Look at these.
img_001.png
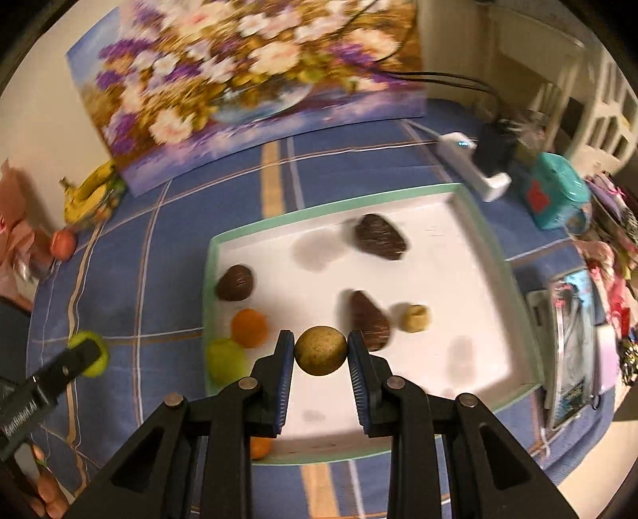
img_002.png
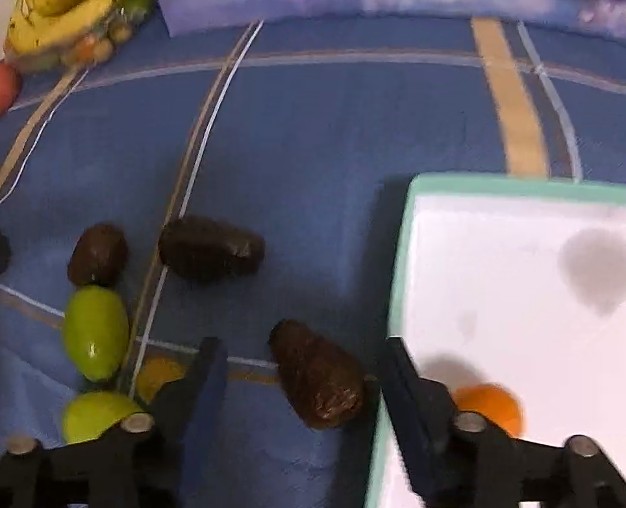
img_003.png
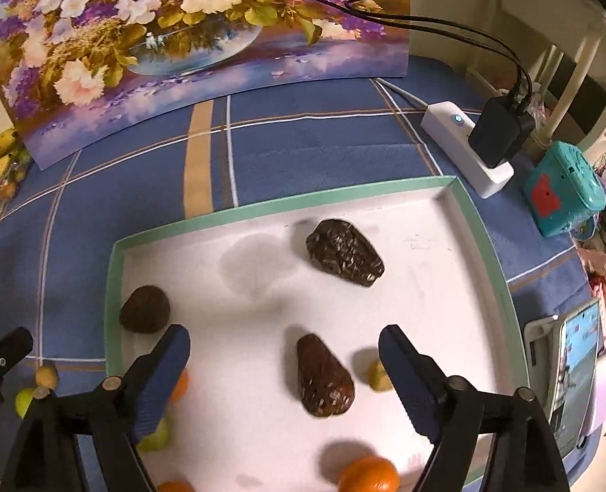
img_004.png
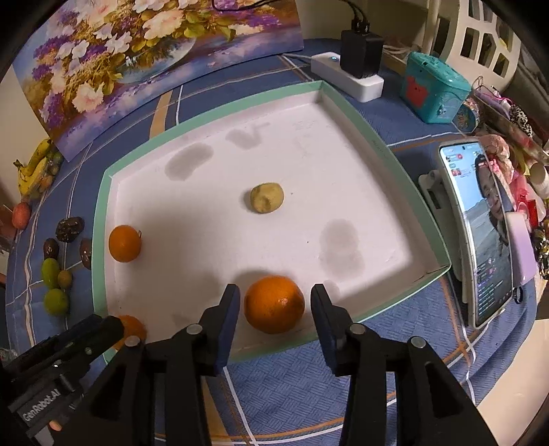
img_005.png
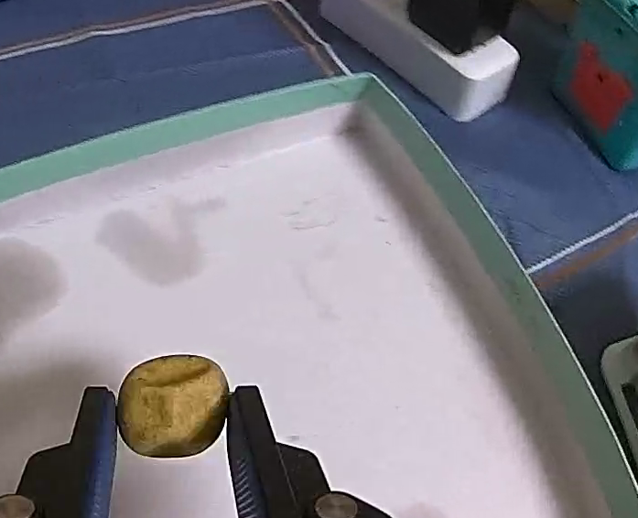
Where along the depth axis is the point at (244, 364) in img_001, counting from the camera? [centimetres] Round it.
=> 19 centimetres
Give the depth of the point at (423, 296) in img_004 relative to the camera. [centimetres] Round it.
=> 13 centimetres
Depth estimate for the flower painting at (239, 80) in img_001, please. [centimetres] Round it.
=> 27 centimetres
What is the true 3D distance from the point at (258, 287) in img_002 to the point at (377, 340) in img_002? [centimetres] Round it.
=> 7 centimetres
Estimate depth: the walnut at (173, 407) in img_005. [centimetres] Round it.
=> 11 centimetres
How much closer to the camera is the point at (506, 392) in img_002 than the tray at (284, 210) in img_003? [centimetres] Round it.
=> 6 centimetres
